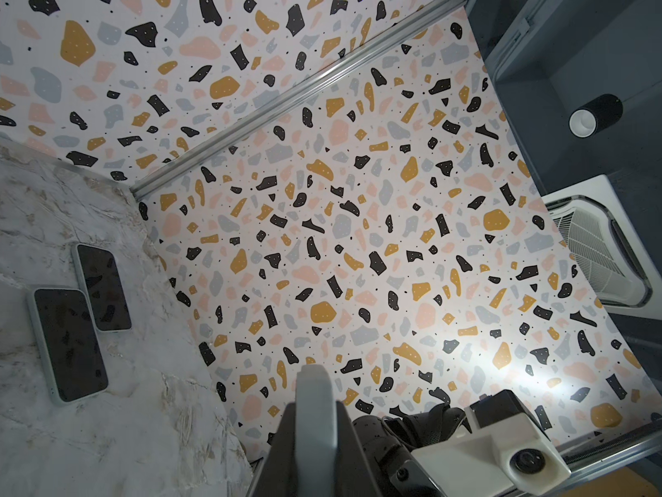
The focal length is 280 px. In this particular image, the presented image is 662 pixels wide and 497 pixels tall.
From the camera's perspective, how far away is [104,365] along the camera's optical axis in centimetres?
38.0

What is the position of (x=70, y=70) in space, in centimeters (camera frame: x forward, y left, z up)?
(40.6, 39.3, 25.1)

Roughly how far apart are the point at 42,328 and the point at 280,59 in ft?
2.02

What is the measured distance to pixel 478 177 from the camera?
0.77 m

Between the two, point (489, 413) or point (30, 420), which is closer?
point (489, 413)

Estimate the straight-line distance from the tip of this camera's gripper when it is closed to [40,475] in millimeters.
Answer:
391

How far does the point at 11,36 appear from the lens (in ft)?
1.11

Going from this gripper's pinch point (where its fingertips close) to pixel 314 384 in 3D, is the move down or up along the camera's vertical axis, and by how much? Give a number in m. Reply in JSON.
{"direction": "up", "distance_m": 0.021}

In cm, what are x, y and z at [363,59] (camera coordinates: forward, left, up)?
(73.1, -7.7, 44.1)

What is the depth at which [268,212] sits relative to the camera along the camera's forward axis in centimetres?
73.9

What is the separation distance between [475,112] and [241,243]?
687 mm

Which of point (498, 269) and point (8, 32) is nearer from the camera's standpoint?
point (8, 32)

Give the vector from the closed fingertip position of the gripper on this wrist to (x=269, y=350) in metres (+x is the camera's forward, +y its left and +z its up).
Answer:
(0.622, 0.158, -0.197)

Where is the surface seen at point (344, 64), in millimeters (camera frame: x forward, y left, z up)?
(722, -29, 427)

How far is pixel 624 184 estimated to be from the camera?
6.330 feet

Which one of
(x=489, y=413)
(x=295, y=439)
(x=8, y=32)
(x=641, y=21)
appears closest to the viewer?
(x=295, y=439)

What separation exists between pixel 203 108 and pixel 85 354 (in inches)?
19.69

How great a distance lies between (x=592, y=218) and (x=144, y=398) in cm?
269.4

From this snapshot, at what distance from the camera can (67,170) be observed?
49.9 cm

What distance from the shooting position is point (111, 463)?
337mm

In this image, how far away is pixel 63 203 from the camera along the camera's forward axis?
45.7 centimetres

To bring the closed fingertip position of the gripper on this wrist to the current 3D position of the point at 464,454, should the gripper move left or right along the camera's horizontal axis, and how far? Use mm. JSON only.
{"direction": "right", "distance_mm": 101}

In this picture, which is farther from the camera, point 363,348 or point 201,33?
point 363,348

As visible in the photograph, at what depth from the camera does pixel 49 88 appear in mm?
408

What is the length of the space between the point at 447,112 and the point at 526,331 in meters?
0.56

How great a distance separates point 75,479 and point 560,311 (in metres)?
0.99

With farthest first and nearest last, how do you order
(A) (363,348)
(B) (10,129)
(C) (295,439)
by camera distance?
(A) (363,348) → (B) (10,129) → (C) (295,439)
